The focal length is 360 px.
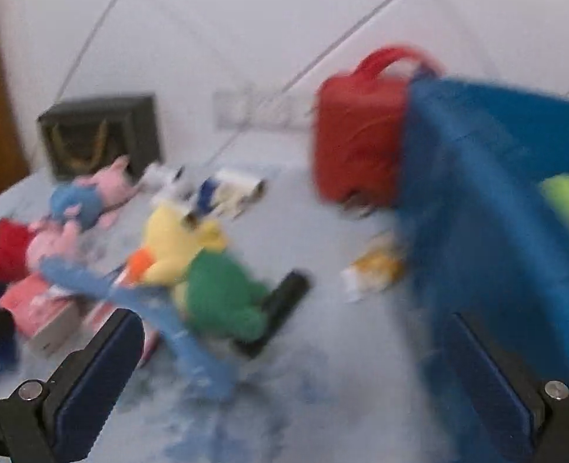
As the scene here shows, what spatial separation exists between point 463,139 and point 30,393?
0.311 meters

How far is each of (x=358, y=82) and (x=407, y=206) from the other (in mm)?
238

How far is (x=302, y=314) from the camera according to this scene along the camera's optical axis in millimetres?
492

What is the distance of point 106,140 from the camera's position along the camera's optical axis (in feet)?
2.222

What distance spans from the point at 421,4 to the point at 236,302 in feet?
2.006

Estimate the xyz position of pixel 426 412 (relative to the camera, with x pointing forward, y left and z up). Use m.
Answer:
(0.363, -0.163, -0.214)

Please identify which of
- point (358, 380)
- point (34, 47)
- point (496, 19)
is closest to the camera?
point (358, 380)

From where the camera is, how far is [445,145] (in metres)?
0.295

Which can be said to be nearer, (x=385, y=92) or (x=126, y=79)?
(x=385, y=92)

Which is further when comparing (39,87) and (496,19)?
(39,87)

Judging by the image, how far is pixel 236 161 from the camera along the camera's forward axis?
2.666 ft

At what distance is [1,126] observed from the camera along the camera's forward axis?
73.5cm

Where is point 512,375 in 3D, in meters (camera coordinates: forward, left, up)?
(0.073, -0.056, -0.037)

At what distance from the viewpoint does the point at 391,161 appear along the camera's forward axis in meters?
0.592

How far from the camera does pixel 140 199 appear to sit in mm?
704

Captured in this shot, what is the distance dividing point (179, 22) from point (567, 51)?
2.755 feet

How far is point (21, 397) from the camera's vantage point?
64 mm

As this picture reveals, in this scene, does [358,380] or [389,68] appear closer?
[358,380]

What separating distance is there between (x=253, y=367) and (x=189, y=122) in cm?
55.9

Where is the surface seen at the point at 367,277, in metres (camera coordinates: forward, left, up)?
(0.522, -0.121, -0.069)

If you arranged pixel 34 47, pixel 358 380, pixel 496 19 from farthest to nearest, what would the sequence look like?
pixel 34 47 → pixel 496 19 → pixel 358 380

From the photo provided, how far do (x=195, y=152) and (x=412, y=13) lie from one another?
0.559 metres

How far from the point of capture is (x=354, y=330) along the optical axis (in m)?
0.466
